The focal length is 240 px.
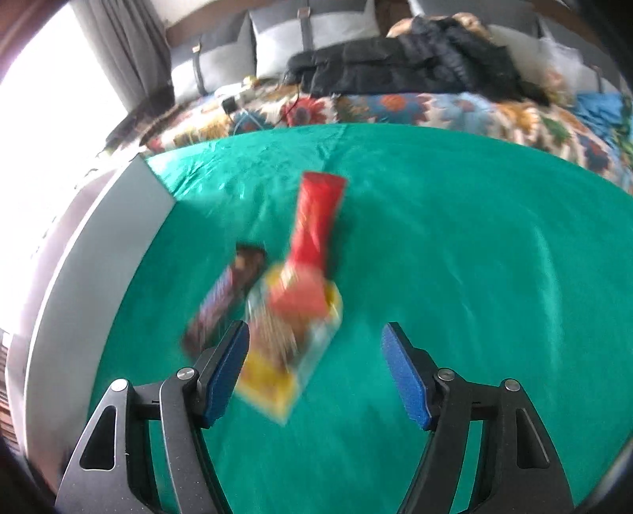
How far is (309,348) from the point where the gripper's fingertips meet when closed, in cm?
3.1

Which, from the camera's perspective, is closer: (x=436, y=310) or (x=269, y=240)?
(x=436, y=310)

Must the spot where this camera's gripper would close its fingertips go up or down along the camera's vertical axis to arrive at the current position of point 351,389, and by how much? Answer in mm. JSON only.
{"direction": "down", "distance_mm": 41}

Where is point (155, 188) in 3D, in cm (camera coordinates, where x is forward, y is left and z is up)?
(26.3, 20.8, 9.7)

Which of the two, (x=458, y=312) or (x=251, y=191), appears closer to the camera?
(x=458, y=312)

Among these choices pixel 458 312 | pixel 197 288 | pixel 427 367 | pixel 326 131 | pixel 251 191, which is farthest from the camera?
pixel 326 131

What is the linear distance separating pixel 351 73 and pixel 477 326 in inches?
26.74

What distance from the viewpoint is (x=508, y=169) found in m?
0.19

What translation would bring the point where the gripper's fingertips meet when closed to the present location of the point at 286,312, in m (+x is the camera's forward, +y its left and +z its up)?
(0.035, 0.020, 0.002)

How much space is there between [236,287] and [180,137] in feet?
2.73

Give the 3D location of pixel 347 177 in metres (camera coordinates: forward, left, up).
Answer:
(0.231, -0.034, 0.083)

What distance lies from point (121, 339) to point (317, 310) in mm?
220

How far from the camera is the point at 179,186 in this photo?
319mm

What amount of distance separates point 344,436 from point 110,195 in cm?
32.1

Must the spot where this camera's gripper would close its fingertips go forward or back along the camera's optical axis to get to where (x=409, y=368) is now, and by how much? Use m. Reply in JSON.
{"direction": "back", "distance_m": 0.053}

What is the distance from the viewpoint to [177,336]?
0.18m

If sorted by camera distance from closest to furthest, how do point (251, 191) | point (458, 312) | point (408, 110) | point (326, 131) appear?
point (458, 312), point (251, 191), point (326, 131), point (408, 110)

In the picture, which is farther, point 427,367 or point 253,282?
point 253,282

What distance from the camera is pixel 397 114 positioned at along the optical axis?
471mm

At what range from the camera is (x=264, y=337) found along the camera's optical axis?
0.518ft

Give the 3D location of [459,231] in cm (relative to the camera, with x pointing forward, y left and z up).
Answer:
(17.0, -11.7, 2.4)

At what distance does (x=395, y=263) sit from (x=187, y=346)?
17.0cm

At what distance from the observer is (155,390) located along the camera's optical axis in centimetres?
6.5

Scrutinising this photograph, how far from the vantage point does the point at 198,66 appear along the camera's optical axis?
812mm

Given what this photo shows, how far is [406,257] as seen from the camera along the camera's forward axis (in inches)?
6.72

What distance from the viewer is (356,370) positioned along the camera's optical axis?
139 millimetres

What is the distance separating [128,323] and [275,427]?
0.20 m
